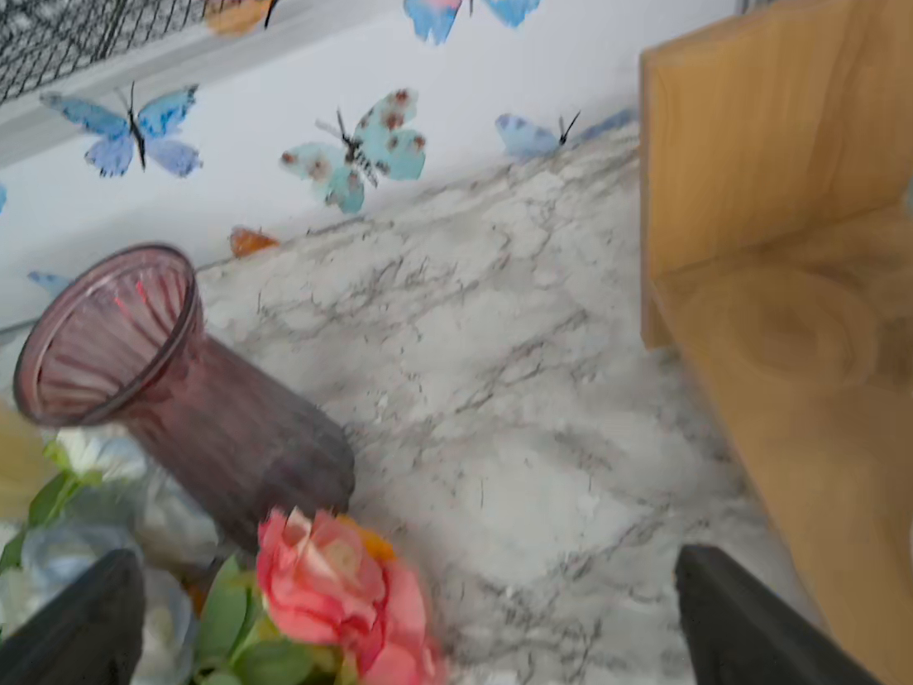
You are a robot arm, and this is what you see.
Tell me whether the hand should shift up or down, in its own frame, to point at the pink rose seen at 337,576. down
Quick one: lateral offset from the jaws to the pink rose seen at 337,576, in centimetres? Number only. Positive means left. 3.2
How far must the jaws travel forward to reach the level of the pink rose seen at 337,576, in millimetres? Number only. 126
